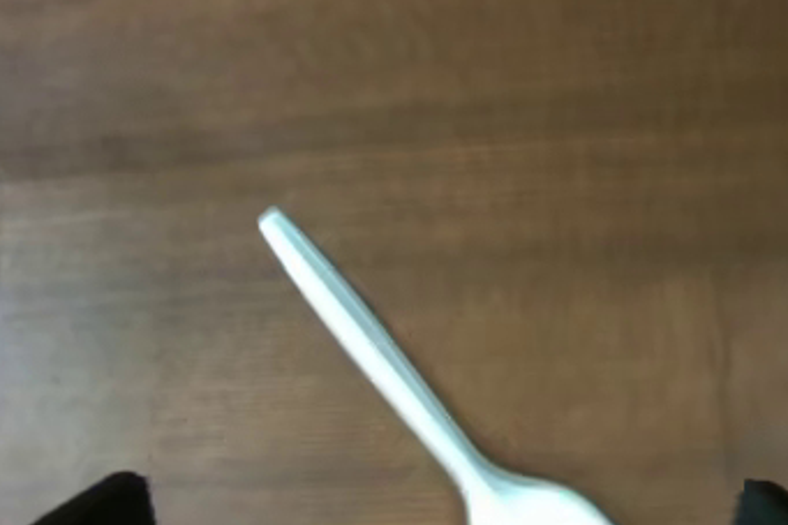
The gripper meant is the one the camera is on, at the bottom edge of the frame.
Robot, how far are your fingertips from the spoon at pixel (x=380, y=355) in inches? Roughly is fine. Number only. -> 5
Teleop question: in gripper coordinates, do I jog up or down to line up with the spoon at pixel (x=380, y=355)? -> down
